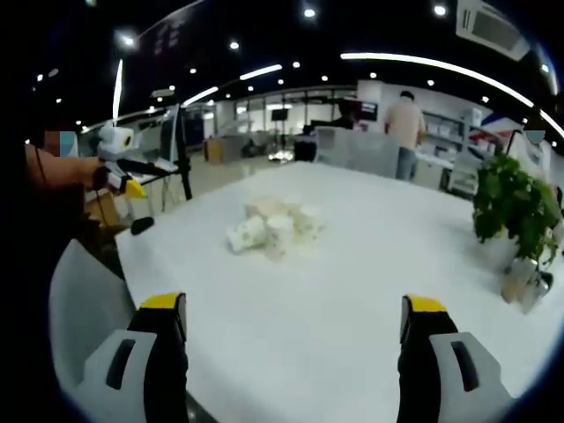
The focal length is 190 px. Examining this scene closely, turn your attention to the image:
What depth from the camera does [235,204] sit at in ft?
2.100

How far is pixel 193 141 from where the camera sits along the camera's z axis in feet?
16.919

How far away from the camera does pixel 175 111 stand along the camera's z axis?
0.500 metres

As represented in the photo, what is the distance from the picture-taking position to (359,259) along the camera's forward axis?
0.376 meters

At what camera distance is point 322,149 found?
2119mm

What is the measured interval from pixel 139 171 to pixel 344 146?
1.117 meters

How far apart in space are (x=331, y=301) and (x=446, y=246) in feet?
1.271

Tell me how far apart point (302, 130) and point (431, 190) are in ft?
14.382

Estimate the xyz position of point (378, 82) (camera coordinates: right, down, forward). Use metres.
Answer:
(2.315, -3.474, 3.607)

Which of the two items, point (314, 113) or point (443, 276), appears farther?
point (314, 113)

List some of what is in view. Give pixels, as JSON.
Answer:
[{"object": "potted plant", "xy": [515, 207]}]

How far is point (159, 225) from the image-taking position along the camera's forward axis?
505 millimetres

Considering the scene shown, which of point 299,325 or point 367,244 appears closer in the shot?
point 299,325

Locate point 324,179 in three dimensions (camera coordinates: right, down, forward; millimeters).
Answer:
(168, -171, 903)

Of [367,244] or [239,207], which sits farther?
[239,207]

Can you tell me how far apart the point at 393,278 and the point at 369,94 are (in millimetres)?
5231

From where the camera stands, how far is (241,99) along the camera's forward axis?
209.83 inches

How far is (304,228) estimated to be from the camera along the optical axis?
1.315ft
